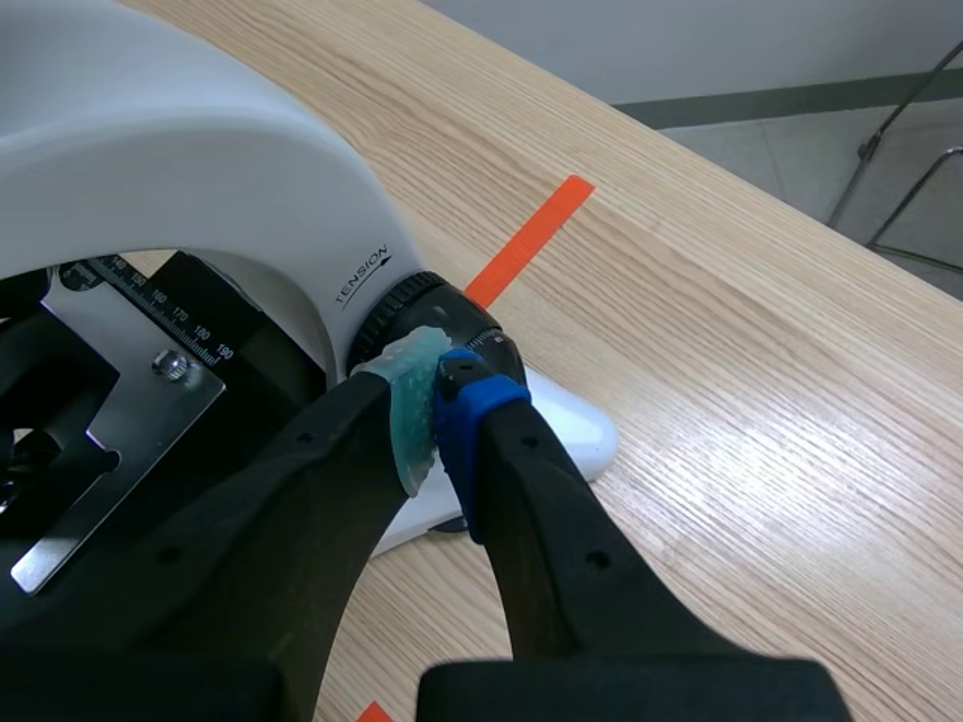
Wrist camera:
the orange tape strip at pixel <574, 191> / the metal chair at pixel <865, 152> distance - 50.7 in
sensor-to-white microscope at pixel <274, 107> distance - 5.6 in
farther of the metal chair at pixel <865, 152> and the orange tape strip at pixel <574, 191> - the metal chair
